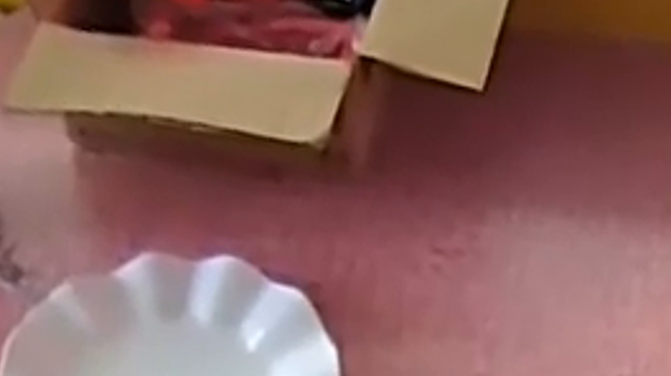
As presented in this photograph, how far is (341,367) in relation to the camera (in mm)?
802

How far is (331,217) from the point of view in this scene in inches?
35.14

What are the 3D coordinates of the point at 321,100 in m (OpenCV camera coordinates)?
(-0.008, -0.047, 0.807)

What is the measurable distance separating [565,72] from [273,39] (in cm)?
17.9

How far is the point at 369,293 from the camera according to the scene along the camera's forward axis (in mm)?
849

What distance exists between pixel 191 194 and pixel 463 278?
0.175 m

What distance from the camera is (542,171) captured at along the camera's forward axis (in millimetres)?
898

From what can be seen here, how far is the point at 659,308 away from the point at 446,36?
194 millimetres

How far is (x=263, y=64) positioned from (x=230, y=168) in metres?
0.108

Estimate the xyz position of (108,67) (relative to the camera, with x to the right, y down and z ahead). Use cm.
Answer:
(-12.7, -6.7, 83.0)

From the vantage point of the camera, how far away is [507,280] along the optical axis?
0.855 metres

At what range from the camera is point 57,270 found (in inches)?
34.76

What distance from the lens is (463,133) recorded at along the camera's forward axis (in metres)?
0.902

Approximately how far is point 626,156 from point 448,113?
10.9 centimetres

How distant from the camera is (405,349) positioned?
0.823 meters

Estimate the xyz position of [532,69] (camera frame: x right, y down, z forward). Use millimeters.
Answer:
(119, -72, 911)

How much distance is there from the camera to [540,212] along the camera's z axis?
887 mm

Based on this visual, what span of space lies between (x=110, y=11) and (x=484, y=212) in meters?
0.258
